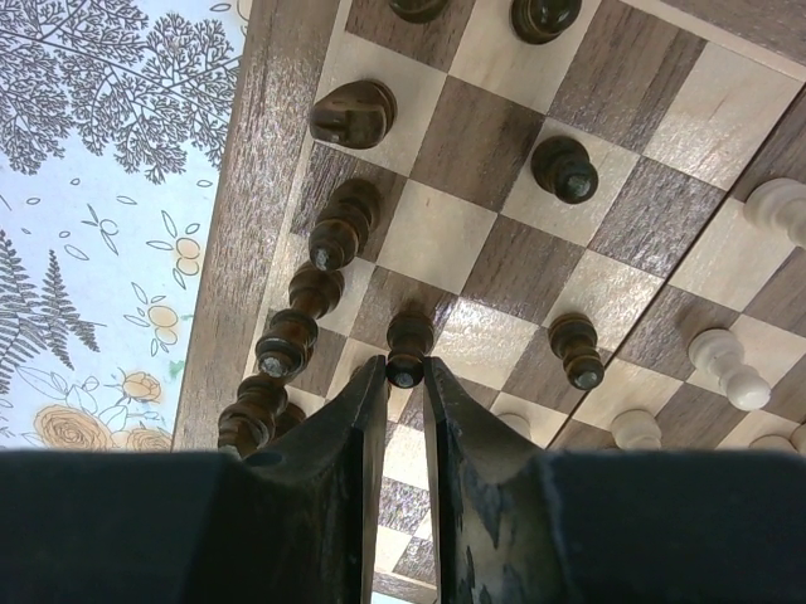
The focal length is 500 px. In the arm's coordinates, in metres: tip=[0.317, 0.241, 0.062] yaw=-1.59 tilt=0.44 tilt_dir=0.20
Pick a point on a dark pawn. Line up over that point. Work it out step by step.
Dark pawn: pixel (563, 170)
Spot straight below the gripper: (402, 371)
Gap right in the picture ≈ 0.040 m
Gap up in the picture ≈ 0.061 m
Picture right, in the arm's axes = (cos(yaw), sin(yaw)) = (cos(-1.59), sin(-1.59)) = (-0.019, -1.000)
Picture up, in the arm's axes = (-sin(yaw), cos(yaw)) = (1.000, -0.019)
Move = gap right · picture right + gap up · picture up = 0.040 · (-0.019, -1.000) + 0.061 · (1.000, -0.019) = (0.060, -0.041) m
Goal = tip + move = (0.317, 0.241) + (0.060, -0.041) = (0.377, 0.200) m
Distance to move = √(0.060² + (-0.041)²) = 0.073 m
Lined up before the move (within 0.02 m)? 0.073 ≥ 0.02, so no
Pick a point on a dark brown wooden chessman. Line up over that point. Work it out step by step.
Dark brown wooden chessman: pixel (572, 334)
Spot straight below the gripper: (402, 371)
Gap right in the picture ≈ 0.053 m
Gap up in the picture ≈ 0.007 m
Picture right, in the arm's axes = (cos(yaw), sin(yaw)) = (cos(-1.59), sin(-1.59)) = (-0.019, -1.000)
Picture up, in the arm's axes = (-sin(yaw), cos(yaw)) = (1.000, -0.019)
Move = gap right · picture right + gap up · picture up = 0.053 · (-0.019, -1.000) + 0.007 · (1.000, -0.019) = (0.006, -0.053) m
Goal = tip + move = (0.317, 0.241) + (0.006, -0.053) = (0.323, 0.188) m
Distance to move = √(0.006² + (-0.053)²) = 0.053 m
Lined up before the move (within 0.02 m)? 0.053 ≥ 0.02, so no
